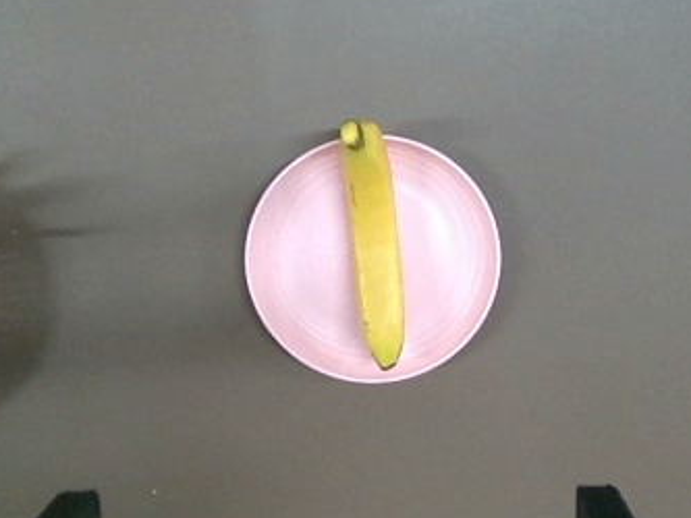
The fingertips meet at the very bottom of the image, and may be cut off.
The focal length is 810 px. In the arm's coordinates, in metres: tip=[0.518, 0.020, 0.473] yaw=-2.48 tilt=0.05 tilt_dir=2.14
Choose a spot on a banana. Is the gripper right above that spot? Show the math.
Banana: pixel (368, 175)
Where the gripper would land: (374, 191)
Offset right in the picture ≈ -0.004 m
Offset up in the picture ≈ 0.012 m
Picture right, in the arm's axes = (cos(yaw), sin(yaw)) = (cos(-2.48), sin(-2.48)) = (-0.789, -0.614)
Picture up, in the arm's axes = (-sin(yaw), cos(yaw)) = (0.614, -0.789)
Move = offset right × picture right + offset up × picture up = -0.004 × (-0.789, -0.614) + 0.012 × (0.614, -0.789) = (0.011, -0.007) m
Goal = tip + move = (0.518, 0.020) + (0.011, -0.007) = (0.529, 0.013) m
Length of the move = √(0.011² + (-0.007)²) = 0.013 m
Lined up (within 0.02 m)? 0.013 < 0.02, so yes
